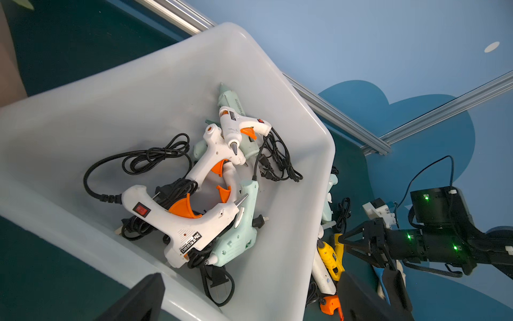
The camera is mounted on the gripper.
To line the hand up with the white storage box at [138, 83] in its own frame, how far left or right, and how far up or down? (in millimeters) left by 122 / up by 81
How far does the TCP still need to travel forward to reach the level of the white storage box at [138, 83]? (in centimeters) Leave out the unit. 14.8
